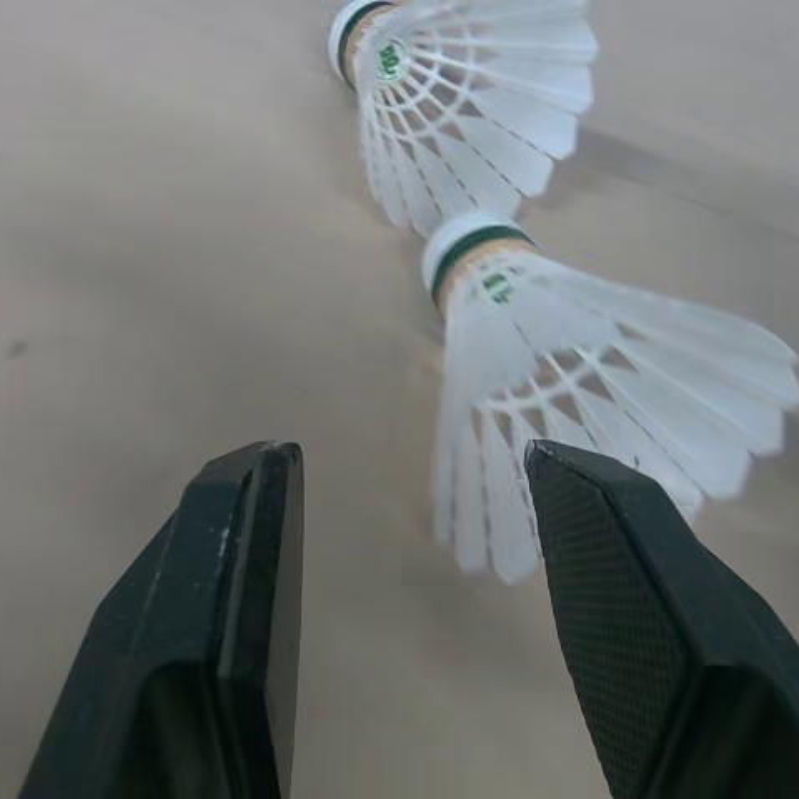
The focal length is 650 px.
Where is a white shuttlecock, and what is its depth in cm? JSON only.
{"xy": [475, 90], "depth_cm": 19.0}
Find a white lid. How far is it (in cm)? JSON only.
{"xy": [468, 223], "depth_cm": 14.5}
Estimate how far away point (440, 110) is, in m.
0.19
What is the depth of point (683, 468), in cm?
13.7
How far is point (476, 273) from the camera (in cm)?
14.6
